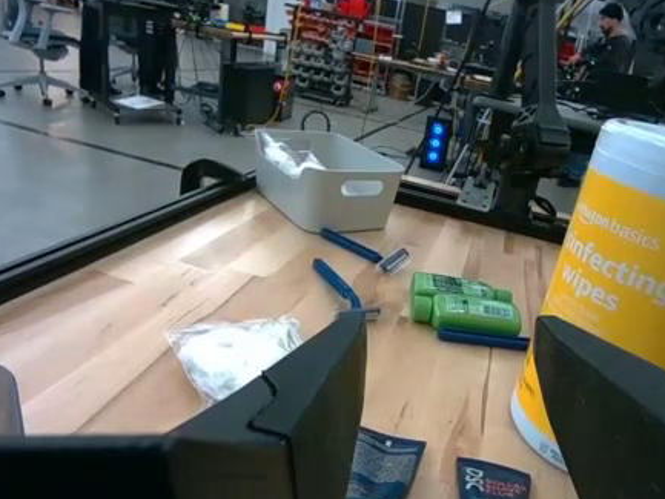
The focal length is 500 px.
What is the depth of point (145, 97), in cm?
318.2
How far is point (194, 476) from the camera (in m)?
0.037
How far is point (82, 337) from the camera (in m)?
0.312
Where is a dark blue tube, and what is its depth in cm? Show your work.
Position in the image: (492, 482)
Edges: (459, 488), (529, 488)
Span in the image = 529 - 459 = 70 px
Real span: about 3.7 cm
Depth = focal length * real span / span in the image = 500 * 3.7 / 70 = 26.4 cm
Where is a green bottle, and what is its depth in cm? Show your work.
Position in the image: (461, 312)
Edges: (412, 308), (519, 318)
Span in the image = sqrt((519 - 412)^2 + (318 - 308)^2) = 107 px
Real span: about 8.6 cm
Depth = focal length * real span / span in the image = 500 * 8.6 / 107 = 40.2 cm
